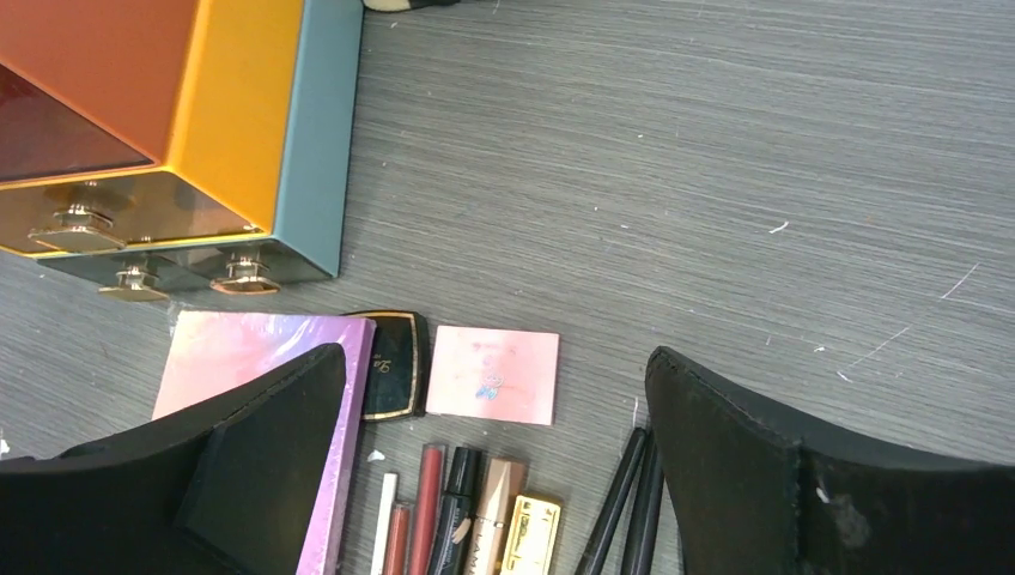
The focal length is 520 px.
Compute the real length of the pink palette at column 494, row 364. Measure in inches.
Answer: Looks like 3in.
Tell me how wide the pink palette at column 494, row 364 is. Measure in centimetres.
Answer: It measures about 5cm.
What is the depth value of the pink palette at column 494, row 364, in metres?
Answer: Roughly 0.30m from the viewpoint.
